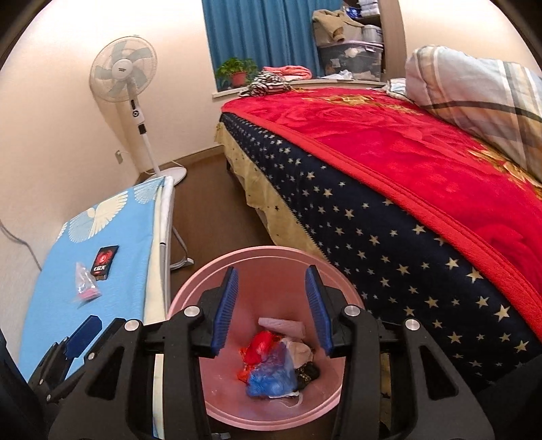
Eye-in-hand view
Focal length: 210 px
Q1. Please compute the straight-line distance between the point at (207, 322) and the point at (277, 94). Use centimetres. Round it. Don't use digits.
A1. One hundred two centimetres.

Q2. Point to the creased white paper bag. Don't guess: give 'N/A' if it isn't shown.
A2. N/A

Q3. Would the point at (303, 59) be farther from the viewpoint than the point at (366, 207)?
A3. Yes.

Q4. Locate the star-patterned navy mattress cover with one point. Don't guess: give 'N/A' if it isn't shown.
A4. (372, 244)

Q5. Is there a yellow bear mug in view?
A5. No.

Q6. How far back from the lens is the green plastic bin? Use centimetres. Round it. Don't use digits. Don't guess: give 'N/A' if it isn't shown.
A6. N/A

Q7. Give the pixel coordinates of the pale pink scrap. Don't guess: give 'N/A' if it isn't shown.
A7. (280, 326)

